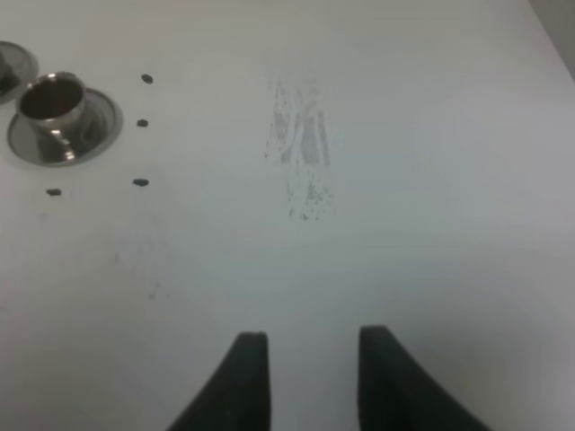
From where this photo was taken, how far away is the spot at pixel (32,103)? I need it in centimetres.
46 cm
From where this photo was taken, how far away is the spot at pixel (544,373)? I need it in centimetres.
37 cm
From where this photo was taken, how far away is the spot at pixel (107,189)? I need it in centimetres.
45 cm
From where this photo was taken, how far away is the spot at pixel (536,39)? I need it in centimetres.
58 cm
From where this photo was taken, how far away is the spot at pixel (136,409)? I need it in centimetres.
35 cm
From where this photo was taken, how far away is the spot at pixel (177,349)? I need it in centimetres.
37 cm
